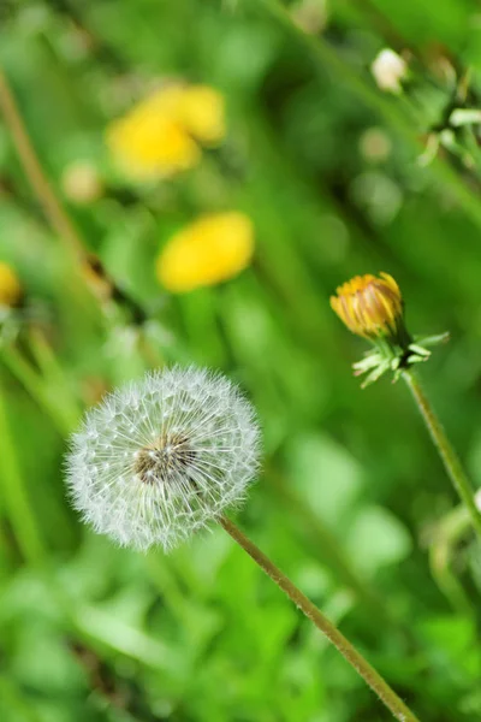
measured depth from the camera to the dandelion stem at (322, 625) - 34.6 centimeters.
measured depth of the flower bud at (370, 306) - 37.6 centimeters.
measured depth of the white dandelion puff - 34.6 centimeters.
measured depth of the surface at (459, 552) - 50.8 centimeters.
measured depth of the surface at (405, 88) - 46.3 centimeters.
